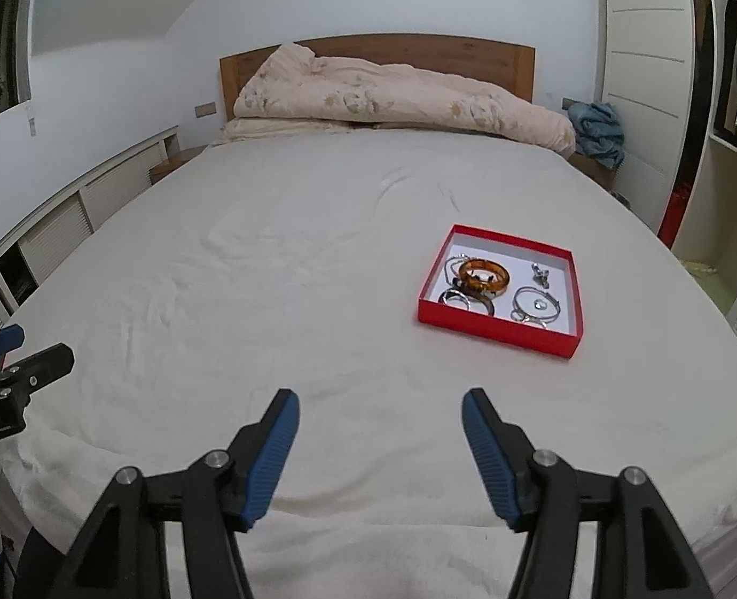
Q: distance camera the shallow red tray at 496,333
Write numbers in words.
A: thirty-five centimetres
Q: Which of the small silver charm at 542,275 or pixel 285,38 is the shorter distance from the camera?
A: the small silver charm at 542,275
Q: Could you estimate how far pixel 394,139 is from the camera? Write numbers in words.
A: one hundred seventeen centimetres
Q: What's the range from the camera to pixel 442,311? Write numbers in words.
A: thirty-seven centimetres
